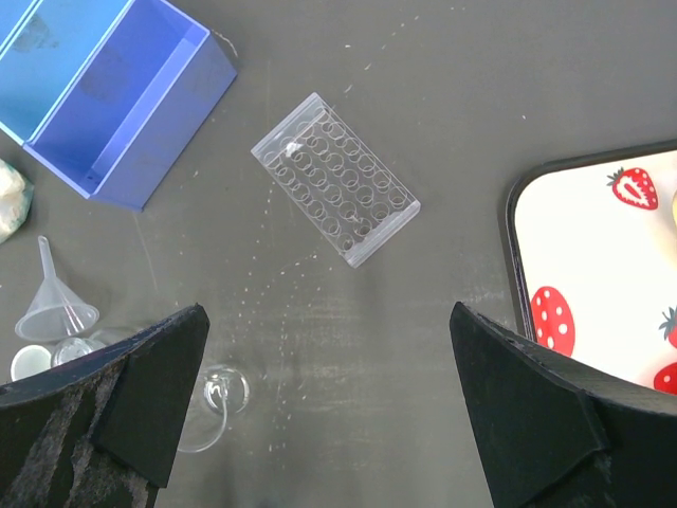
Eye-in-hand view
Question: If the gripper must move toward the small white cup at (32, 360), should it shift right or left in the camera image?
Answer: Left.

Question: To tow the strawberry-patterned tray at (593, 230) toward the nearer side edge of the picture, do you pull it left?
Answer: No.

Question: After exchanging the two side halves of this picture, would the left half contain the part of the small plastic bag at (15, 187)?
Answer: No.

